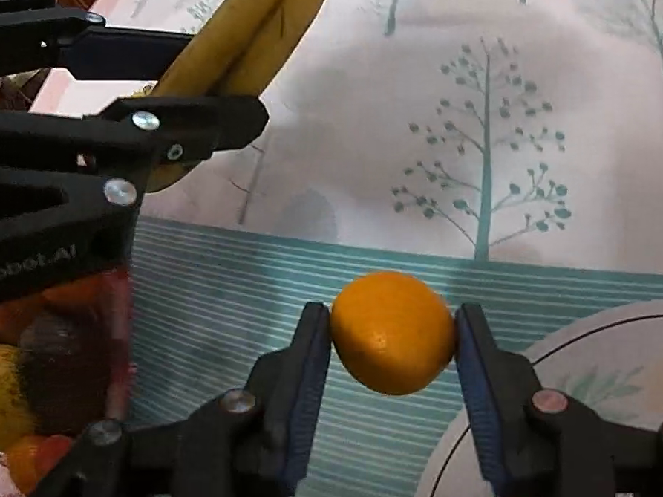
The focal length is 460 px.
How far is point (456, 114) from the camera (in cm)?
23.2
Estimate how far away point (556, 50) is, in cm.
23.3
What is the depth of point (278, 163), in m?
0.25
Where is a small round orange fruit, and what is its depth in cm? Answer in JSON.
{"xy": [394, 332], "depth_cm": 10.8}
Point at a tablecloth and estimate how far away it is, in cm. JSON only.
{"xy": [613, 102], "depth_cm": 21.2}
